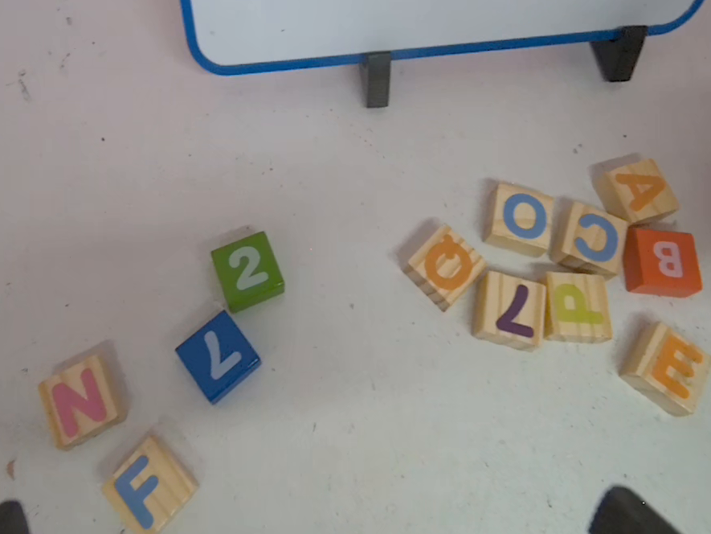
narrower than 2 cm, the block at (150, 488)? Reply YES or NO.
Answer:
NO
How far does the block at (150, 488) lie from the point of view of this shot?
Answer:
23.0 cm
